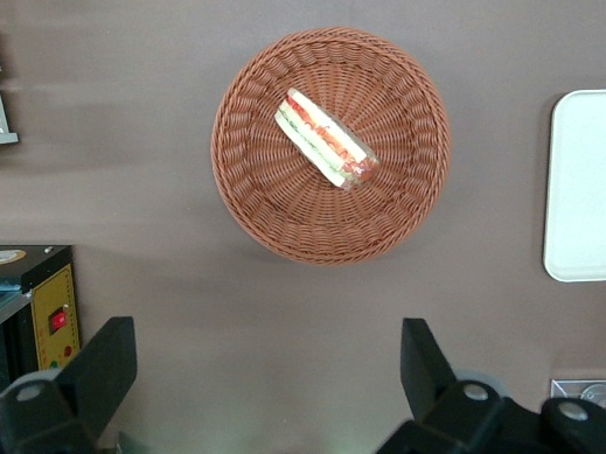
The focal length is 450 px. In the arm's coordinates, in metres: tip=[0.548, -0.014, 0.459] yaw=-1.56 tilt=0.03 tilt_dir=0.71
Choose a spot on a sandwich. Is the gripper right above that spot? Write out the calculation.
Sandwich: pixel (327, 138)
Spot straight below the gripper: (300, 170)
Gap right in the image ≈ 0.033 m
Gap up in the image ≈ 0.048 m
Image right, in the arm's axes = (cos(yaw), sin(yaw)) = (cos(-1.56), sin(-1.56)) = (0.011, -1.000)
Image up, in the arm's axes = (-sin(yaw), cos(yaw)) = (1.000, 0.011)
Move = gap right × image right + gap up × image up = 0.033 × (0.011, -1.000) + 0.048 × (1.000, 0.011) = (0.048, -0.032) m
Goal = tip + move = (0.548, -0.014) + (0.048, -0.032) = (0.596, -0.046) m
Distance to move = √(0.048² + (-0.032)²) = 0.058 m
Lined up (within 0.02 m)? 0.058 ≥ 0.02, so no
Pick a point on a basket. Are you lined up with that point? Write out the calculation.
Basket: pixel (246, 179)
Spot straight below the gripper: (300, 170)
Gap right in the image ≈ -0.070 m
Gap up in the image ≈ -0.009 m
Image right, in the arm's axes = (cos(yaw), sin(yaw)) = (cos(-1.56), sin(-1.56)) = (0.011, -1.000)
Image up, in the arm's axes = (-sin(yaw), cos(yaw)) = (1.000, 0.011)
Move = gap right × image right + gap up × image up = -0.070 × (0.011, -1.000) + (-0.009) × (1.000, 0.011) = (-0.010, 0.070) m
Goal = tip + move = (0.548, -0.014) + (-0.010, 0.070) = (0.538, 0.056) m
Distance to move = √((-0.010)² + 0.070²) = 0.071 m
Lined up (within 0.02 m)? 0.071 ≥ 0.02, so no
